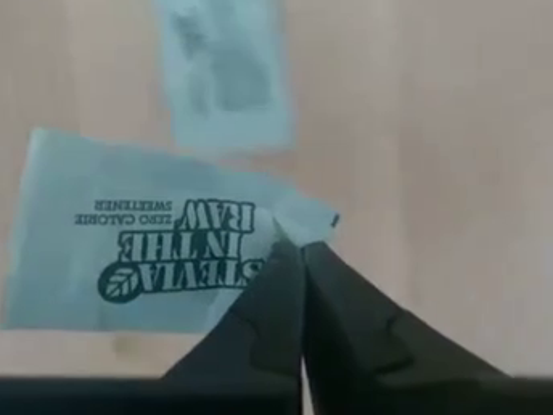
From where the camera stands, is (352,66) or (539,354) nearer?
(352,66)

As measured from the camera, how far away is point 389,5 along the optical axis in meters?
0.14

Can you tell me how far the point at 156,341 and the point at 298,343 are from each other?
0.373 feet

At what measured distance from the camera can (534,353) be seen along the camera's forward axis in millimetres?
162

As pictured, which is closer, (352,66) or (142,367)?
(352,66)

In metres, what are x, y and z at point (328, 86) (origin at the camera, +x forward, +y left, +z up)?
(0.143, -0.014, 0.033)

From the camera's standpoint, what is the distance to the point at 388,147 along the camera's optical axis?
0.15 metres

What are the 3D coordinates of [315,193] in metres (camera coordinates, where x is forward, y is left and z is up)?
(0.151, -0.011, 0.004)

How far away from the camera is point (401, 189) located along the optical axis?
15.0cm

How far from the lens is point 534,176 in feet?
0.48

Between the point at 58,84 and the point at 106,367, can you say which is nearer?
the point at 58,84

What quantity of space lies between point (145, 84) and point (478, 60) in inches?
3.57

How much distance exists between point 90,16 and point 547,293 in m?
0.15

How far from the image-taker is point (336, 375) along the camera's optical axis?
0.257ft

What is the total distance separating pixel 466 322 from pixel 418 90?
2.75 inches

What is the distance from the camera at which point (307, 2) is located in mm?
137

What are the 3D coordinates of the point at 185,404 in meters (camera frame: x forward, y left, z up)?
(0.035, 0.006, -0.013)

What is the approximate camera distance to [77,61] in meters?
0.14

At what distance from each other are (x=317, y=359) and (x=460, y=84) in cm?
9.0

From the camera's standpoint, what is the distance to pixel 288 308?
7.2cm

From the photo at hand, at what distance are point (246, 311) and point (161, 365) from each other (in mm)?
110
